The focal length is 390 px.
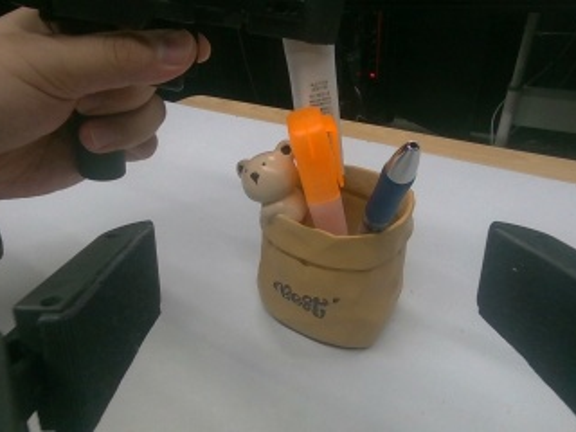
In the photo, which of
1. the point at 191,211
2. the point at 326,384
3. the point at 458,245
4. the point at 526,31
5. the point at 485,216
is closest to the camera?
the point at 326,384

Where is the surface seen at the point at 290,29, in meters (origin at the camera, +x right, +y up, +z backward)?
(0.001, 0.079, -0.166)

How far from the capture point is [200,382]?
0.658ft

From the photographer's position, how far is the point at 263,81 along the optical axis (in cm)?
152.1

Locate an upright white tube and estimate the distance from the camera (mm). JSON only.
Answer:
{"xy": [310, 76], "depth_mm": 186}

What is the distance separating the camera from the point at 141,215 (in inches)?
13.48

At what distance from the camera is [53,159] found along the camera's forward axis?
19.2 cm

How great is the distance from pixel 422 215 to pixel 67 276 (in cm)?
29.1

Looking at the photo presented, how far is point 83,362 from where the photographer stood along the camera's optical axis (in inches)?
2.51

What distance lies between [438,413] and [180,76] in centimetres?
19.2

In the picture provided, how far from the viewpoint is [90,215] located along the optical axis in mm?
347

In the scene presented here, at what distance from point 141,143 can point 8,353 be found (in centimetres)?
16.5

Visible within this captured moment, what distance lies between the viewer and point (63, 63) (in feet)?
0.49

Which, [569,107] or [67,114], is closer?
[67,114]

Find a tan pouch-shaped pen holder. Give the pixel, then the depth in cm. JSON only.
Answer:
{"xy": [335, 278], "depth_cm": 18.6}

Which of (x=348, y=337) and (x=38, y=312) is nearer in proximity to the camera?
(x=38, y=312)

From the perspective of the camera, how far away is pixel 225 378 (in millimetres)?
202

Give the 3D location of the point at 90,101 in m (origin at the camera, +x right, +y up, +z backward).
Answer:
(-0.089, 0.051, -0.173)

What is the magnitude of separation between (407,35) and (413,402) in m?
1.92

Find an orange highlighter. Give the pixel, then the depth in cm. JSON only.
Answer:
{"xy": [319, 166], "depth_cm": 17.0}

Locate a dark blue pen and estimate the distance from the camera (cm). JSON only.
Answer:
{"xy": [393, 184], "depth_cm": 12.1}
